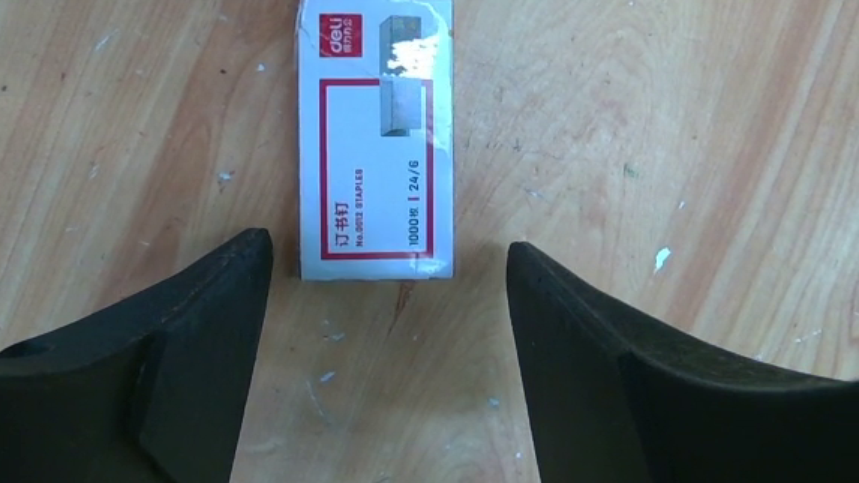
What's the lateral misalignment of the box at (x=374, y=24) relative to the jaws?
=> Left 0.3 cm
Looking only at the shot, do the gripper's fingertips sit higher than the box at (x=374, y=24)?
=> No
